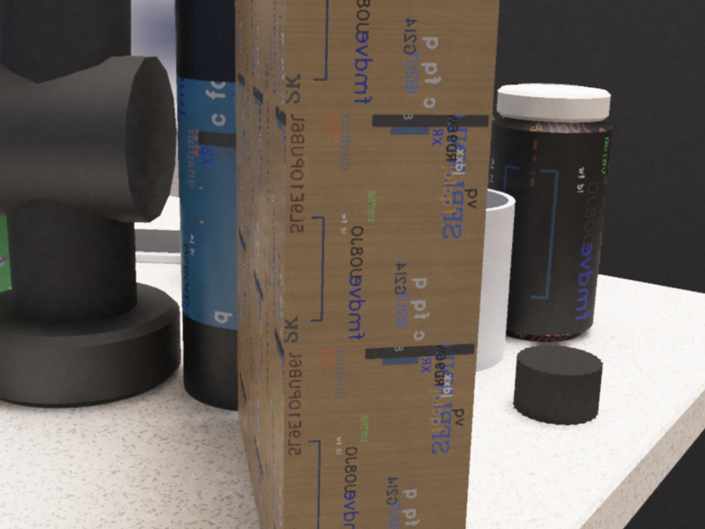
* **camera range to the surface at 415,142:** 9.8 inches.
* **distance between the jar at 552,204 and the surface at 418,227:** 10.9 inches.
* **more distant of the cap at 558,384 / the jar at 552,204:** The jar.
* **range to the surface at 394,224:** 10.0 inches.
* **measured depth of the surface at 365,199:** 9.8 inches.
